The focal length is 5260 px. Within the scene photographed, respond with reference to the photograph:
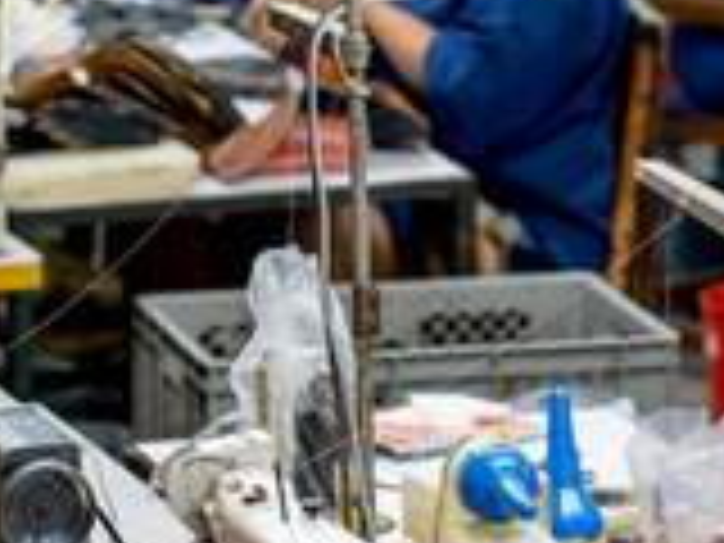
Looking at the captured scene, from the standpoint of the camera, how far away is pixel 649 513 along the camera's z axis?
395cm

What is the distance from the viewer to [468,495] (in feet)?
13.5

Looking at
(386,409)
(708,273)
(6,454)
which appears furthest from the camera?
(708,273)

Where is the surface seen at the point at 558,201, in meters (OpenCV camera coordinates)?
(0.24, -0.09, 6.46)

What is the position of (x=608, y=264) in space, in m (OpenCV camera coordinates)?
(0.30, -0.01, 6.44)

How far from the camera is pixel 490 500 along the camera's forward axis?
409 cm

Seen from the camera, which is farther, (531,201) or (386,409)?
(531,201)

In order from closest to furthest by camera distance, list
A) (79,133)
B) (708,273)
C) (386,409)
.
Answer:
(386,409), (79,133), (708,273)

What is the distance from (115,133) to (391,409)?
1.17m

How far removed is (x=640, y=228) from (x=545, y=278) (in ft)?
1.42

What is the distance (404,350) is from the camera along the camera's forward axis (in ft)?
18.6

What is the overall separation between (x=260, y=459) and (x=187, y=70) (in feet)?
6.70

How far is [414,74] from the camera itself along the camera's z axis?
6395 millimetres

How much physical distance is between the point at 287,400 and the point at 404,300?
5.48 ft

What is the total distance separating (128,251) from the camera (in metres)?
5.93

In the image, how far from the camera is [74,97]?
6.21 metres

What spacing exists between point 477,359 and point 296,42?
1.60 metres

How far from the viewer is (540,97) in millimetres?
6366

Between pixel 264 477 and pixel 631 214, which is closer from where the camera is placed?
pixel 264 477

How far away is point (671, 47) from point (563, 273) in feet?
4.17

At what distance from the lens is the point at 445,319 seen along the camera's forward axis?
588 centimetres

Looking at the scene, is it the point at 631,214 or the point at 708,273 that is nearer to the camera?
the point at 631,214

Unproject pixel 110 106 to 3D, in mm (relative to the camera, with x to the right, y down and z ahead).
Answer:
(-294, -194, 6195)
